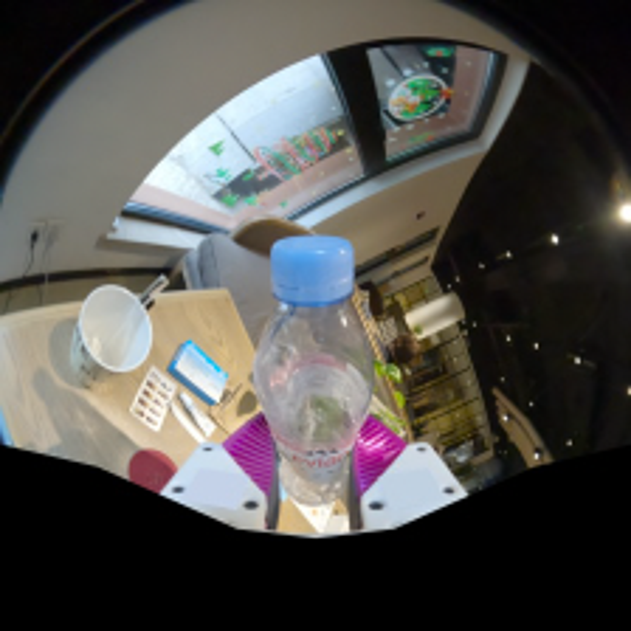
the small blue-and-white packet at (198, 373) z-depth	37 centimetres
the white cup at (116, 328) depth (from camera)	21 centimetres
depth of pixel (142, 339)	21 centimetres
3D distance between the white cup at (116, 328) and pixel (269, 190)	121 centimetres
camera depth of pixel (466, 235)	365 centimetres
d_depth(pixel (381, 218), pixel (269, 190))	84 centimetres
